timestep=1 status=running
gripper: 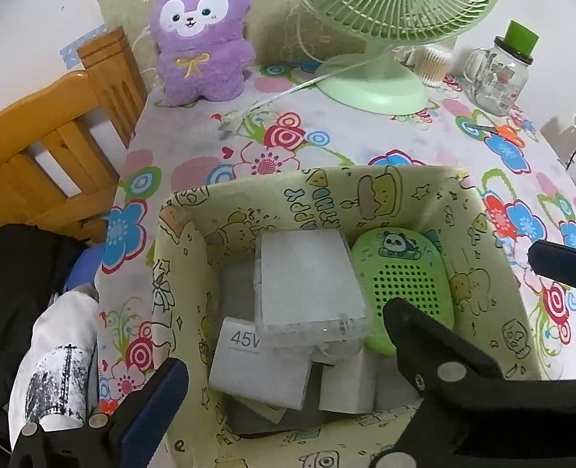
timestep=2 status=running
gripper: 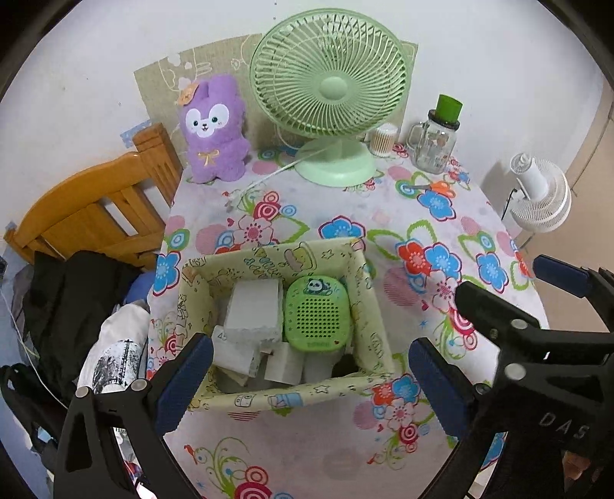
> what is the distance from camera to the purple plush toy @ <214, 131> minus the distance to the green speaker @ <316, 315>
98 millimetres
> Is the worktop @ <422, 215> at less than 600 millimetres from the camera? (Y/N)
Y
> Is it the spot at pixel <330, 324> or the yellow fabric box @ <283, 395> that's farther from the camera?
The spot at pixel <330, 324>
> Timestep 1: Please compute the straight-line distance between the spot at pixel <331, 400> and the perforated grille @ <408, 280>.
94 millimetres
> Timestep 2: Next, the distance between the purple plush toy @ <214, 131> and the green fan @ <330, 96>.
238 millimetres
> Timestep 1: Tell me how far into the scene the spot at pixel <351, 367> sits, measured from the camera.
155 millimetres
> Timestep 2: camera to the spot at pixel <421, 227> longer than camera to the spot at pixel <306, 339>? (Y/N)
Y
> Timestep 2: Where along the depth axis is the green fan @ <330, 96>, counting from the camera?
239 millimetres
